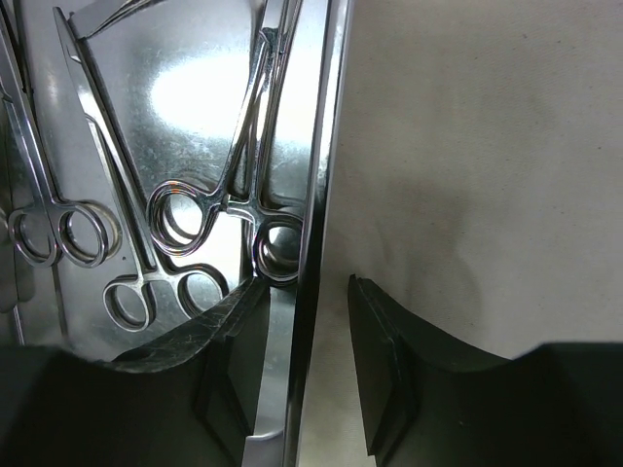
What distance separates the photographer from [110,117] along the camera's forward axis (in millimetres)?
135

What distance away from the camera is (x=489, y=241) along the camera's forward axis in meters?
0.131

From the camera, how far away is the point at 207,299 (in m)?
0.157

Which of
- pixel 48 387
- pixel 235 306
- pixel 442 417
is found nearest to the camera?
pixel 48 387

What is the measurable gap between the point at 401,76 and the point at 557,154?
0.178ft

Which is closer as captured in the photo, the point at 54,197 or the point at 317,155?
the point at 317,155

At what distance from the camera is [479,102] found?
11.7cm

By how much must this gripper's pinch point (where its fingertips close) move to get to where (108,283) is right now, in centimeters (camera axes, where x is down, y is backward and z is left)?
(0.3, -1.4, 8.3)

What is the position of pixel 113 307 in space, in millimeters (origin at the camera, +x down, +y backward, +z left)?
(33, -168, 86)

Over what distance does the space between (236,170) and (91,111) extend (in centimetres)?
5.6

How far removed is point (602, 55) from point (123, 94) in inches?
5.88

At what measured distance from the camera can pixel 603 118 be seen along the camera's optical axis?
0.370 ft

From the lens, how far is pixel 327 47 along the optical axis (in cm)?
11.5

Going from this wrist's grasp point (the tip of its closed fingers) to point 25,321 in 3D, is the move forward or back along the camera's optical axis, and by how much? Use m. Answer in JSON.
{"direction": "forward", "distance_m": 0.032}

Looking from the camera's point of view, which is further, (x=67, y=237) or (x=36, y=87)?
(x=67, y=237)

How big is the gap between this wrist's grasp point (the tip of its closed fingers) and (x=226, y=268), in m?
0.030

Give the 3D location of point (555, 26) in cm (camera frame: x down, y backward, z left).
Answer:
(-5.8, -10.7, -7.0)

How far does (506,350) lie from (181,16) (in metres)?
0.162

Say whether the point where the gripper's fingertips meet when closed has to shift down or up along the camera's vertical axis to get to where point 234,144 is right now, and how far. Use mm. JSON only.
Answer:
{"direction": "up", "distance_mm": 48}

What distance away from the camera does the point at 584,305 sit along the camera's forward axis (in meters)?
0.132

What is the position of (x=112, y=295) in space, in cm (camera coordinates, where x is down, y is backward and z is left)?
(2.8, -16.7, 8.6)

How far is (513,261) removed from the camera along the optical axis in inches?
5.18

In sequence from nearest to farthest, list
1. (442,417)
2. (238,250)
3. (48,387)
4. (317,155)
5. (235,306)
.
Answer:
(48,387)
(442,417)
(235,306)
(317,155)
(238,250)

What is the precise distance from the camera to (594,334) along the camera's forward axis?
13.5 centimetres

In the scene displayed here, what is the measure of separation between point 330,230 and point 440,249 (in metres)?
0.039

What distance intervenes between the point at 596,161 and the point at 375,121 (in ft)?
0.226

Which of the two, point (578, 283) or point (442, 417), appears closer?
point (442, 417)
